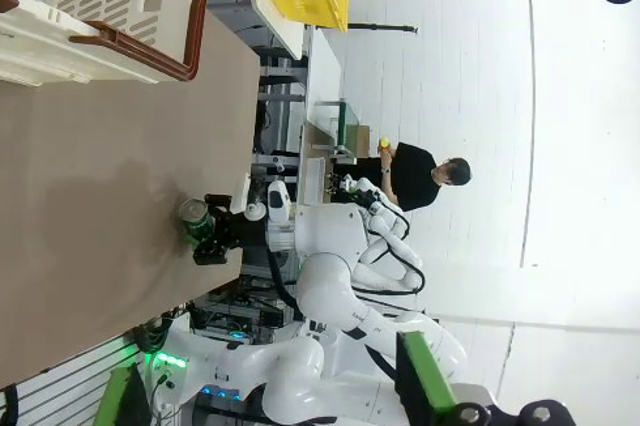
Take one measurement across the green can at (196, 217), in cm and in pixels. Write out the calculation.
Actual size ≈ 8.2 cm
Edge pixels: (187, 200), (207, 238)
Size in pixels = sqrt((207 - 187)^2 + (238 - 200)^2) = 43 px
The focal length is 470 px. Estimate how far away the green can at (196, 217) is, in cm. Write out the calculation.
Distance from the camera = focal length * actual size / size in pixels = 470 * 8.2 / 43 = 89.6 cm
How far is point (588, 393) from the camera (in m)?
4.011
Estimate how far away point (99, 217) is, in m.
0.647
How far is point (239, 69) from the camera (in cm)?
109.8
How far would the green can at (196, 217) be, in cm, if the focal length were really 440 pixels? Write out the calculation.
Distance from the camera = focal length * actual size / size in pixels = 440 * 8.2 / 43 = 83.9 cm
